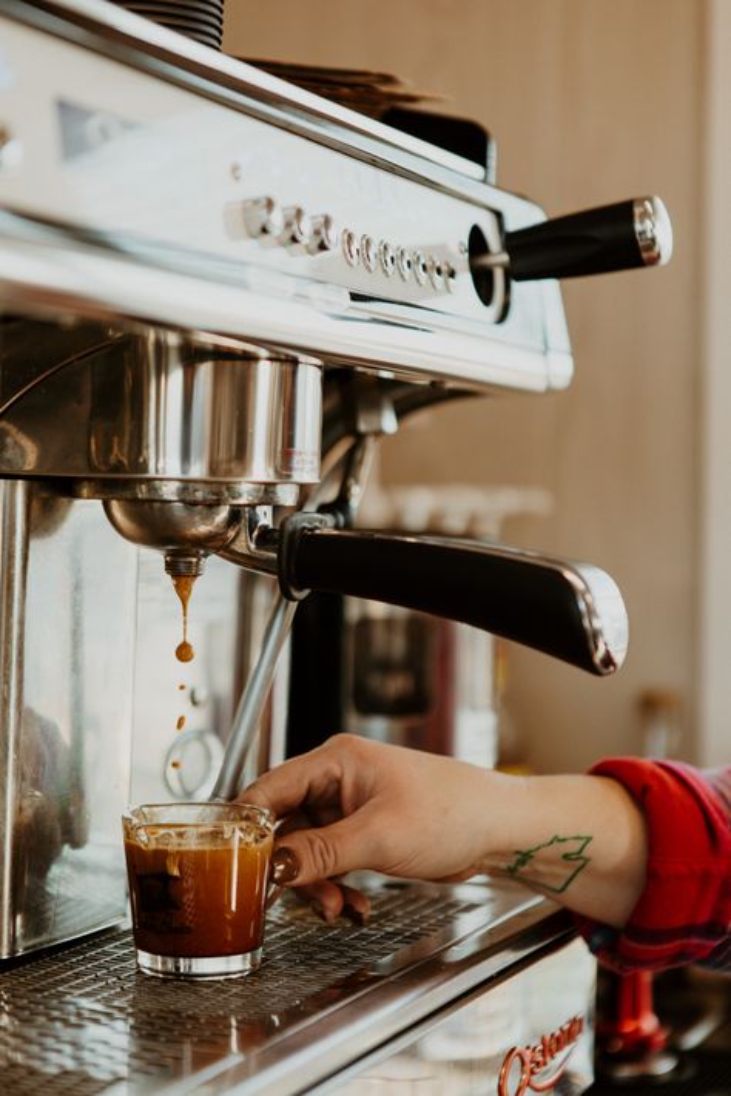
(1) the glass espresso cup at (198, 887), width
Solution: 5.2 cm.
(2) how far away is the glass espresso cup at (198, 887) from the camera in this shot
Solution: 87.3 cm.
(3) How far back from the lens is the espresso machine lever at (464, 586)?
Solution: 81.2 cm.
